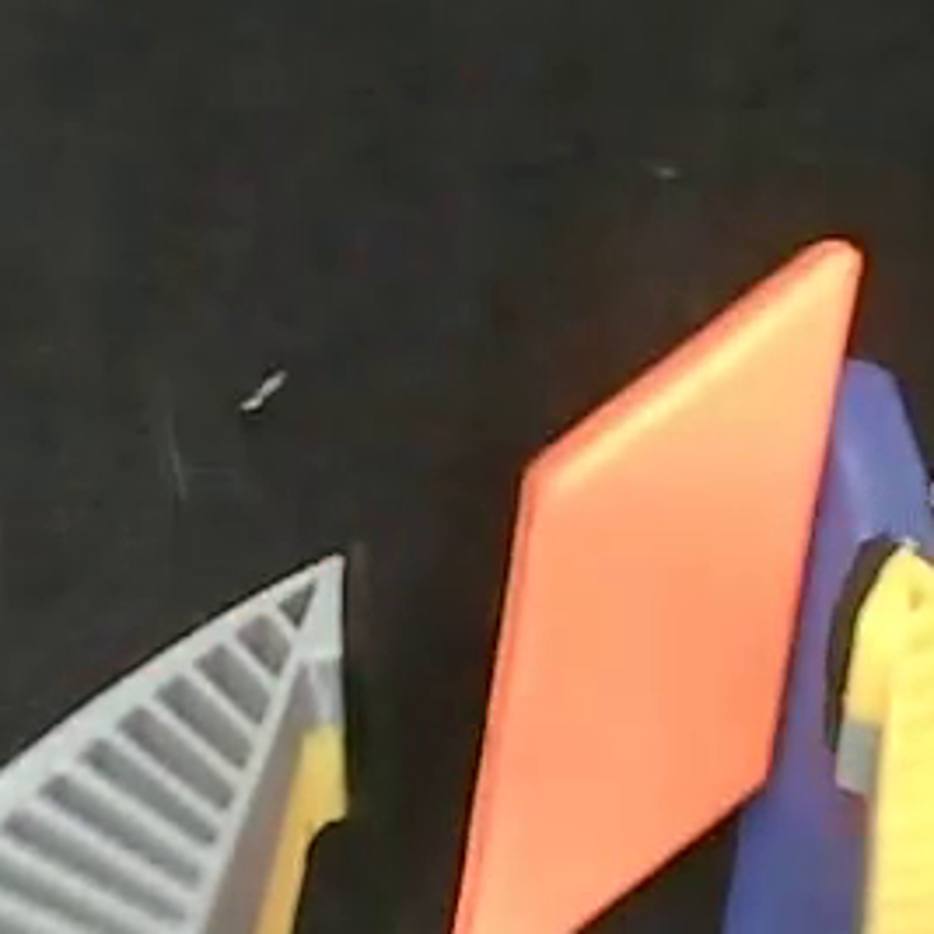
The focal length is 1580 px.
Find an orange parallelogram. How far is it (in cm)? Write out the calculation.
Position in the image: (669, 512)
Edges: (505, 595), (784, 646)
Size in pixels = sqrt((784 - 505)**2 + (646 - 595)**2) = 284 px
True size ~ 2.6 cm
Distance = focal length * true size / size in pixels = 1580 * 2.6 / 284 = 14.5 cm
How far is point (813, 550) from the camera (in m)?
0.141
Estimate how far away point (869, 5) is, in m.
0.146
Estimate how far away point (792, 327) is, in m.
0.133
